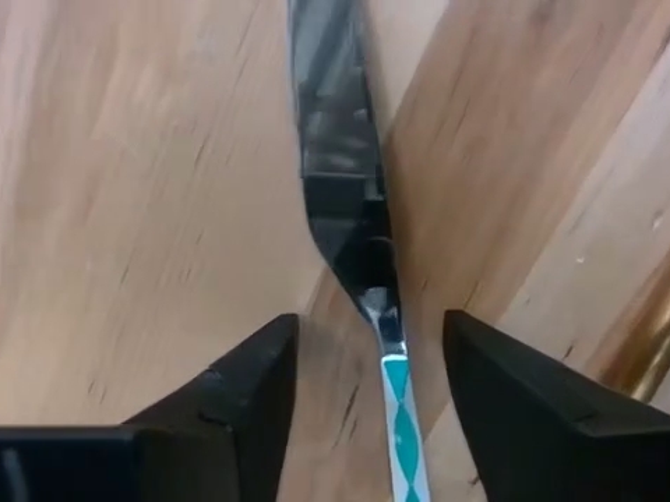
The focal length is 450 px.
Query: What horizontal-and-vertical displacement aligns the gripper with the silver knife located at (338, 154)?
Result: Left 0.4 inches, then up 1.8 inches.
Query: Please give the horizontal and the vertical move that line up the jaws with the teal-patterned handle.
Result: Right 0.2 inches, then down 0.5 inches.
